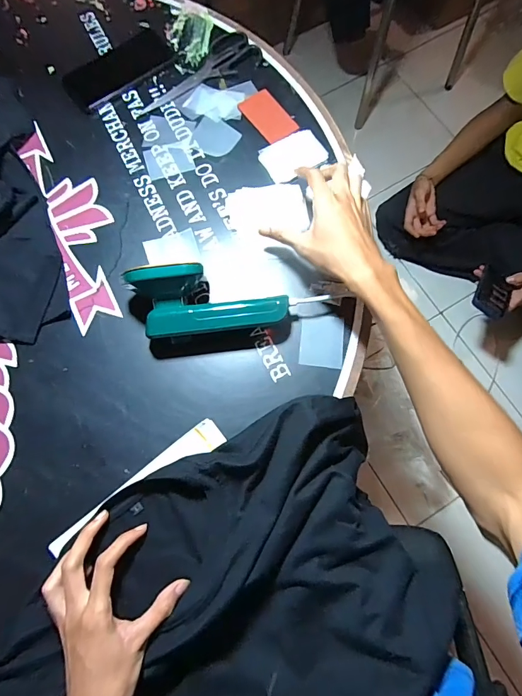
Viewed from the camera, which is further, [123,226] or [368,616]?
[123,226]

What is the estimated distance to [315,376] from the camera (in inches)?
17.82

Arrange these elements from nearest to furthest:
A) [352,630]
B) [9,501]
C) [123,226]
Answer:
1. [352,630]
2. [9,501]
3. [123,226]

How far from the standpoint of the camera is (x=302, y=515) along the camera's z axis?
40.0cm

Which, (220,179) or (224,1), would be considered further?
(224,1)

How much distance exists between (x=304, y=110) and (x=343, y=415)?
1.420ft

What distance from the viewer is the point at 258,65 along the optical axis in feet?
1.86

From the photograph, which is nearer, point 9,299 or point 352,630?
point 352,630

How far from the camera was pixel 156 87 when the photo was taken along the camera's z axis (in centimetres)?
56.3

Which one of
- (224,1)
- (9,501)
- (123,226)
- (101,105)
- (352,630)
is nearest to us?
(352,630)

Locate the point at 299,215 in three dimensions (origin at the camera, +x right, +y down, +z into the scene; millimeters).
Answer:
(50, -170, 491)

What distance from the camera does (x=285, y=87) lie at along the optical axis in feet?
1.84

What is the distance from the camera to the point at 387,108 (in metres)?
1.20

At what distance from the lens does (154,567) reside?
0.39 m

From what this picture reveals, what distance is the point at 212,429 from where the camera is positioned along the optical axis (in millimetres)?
424

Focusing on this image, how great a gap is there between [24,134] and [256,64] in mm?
346

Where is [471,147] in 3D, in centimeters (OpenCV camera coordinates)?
(50.8, -48.3, 92.0)

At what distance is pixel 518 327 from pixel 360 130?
2.529 feet

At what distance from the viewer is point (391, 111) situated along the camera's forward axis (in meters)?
1.20

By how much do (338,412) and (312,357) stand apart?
0.246 ft

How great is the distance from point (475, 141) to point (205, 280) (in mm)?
835

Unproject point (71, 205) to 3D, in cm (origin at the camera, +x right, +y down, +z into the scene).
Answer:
(-25.6, -19.3, 51.5)

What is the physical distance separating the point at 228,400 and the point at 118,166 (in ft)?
1.19
